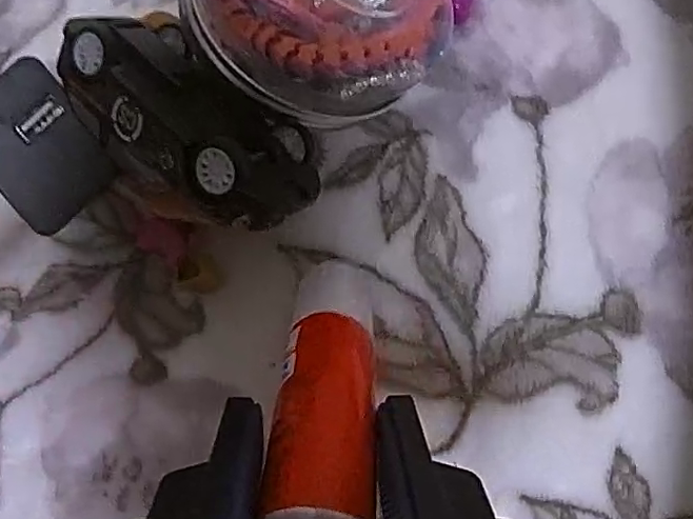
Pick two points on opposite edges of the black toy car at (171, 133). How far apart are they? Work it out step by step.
Real span ≈ 3.1 cm
Edges: (133, 180), (219, 76)
Span in pixels = √((219 - 133)² + (180 - 76)²) = 135 px
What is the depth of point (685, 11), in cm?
16.1
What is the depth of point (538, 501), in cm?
13.5
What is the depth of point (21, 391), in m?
0.19
